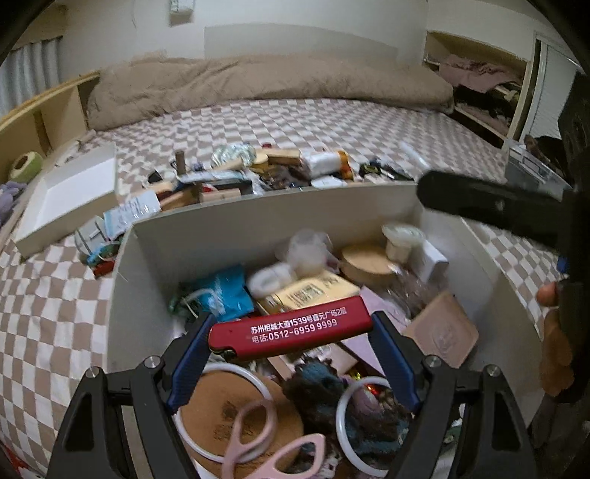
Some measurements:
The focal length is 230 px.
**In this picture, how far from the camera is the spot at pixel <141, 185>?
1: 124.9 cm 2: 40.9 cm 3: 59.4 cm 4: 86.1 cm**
2

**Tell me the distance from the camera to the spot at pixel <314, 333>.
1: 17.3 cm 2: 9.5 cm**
2

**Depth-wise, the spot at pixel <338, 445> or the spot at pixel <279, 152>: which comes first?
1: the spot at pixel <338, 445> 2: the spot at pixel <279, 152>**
1

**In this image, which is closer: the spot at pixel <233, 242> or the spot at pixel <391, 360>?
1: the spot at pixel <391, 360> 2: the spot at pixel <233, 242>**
1

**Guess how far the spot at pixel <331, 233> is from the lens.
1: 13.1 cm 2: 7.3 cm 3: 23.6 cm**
3

